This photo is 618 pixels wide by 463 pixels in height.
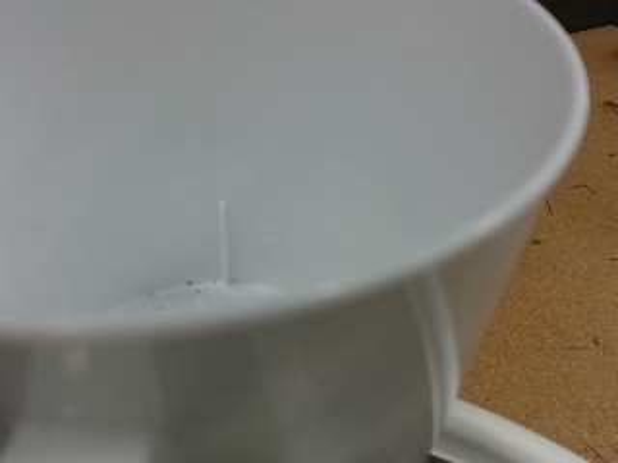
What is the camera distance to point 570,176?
633 millimetres

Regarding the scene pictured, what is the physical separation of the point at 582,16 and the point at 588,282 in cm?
66.1

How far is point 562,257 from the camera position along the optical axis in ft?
1.727

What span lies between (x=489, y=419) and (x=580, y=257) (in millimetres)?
397

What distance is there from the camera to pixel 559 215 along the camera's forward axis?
0.577 metres

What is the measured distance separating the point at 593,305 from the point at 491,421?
0.349 meters

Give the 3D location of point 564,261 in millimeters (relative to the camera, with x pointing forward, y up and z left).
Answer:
(523, -27, -216)

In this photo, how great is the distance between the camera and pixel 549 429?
388 mm

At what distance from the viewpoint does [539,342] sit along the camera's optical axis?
0.447 metres

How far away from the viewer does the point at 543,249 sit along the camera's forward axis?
0.534 m

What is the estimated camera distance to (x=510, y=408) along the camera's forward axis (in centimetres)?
40.1

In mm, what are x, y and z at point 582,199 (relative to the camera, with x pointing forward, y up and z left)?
(598, 31, -265)

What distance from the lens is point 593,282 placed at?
1.645 ft

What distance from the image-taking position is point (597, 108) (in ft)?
2.502

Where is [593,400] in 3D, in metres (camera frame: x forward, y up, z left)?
(0.407, -0.116, -0.188)
